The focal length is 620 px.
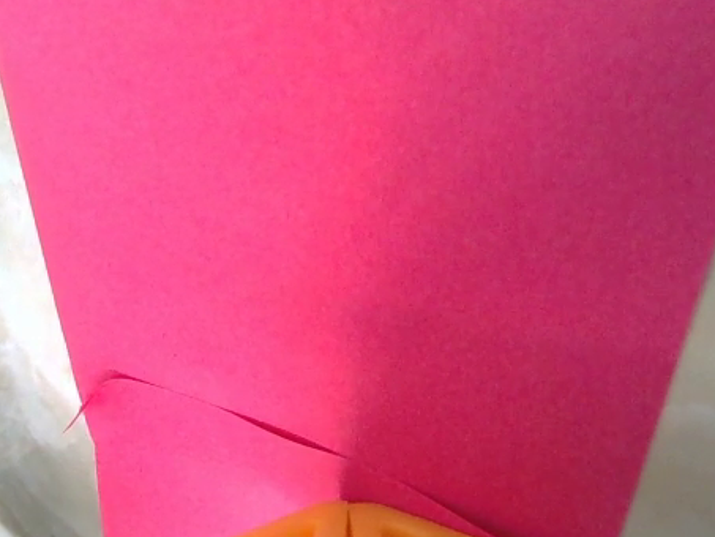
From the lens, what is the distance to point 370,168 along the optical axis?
0.065m

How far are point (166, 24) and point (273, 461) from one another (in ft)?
0.204

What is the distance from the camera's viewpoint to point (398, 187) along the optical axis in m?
0.064

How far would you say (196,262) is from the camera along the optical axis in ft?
0.283

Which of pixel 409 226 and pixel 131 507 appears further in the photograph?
pixel 131 507

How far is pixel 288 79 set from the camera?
0.217ft

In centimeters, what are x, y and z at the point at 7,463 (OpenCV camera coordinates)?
(-9.8, 5.4, 16.9)

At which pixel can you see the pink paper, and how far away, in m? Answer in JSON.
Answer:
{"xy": [382, 195], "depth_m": 0.065}

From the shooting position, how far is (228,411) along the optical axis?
0.095 metres

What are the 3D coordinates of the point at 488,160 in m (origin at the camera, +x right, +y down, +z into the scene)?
(0.012, -0.010, 0.057)

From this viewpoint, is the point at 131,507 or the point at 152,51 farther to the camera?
the point at 131,507

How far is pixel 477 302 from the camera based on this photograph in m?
0.065

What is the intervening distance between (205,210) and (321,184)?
0.065ft

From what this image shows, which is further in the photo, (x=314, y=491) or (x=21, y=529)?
(x=21, y=529)

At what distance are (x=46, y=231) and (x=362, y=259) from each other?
0.210 ft

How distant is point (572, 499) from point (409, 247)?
0.033 meters

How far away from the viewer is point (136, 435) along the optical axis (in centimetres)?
11.4

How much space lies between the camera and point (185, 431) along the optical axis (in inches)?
4.09
